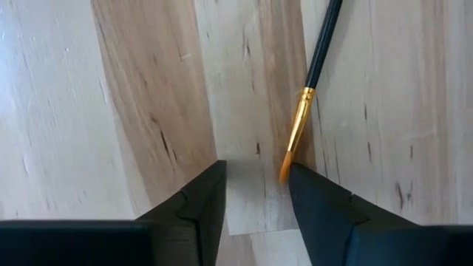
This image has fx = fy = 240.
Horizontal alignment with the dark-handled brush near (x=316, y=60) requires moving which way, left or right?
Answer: Right!
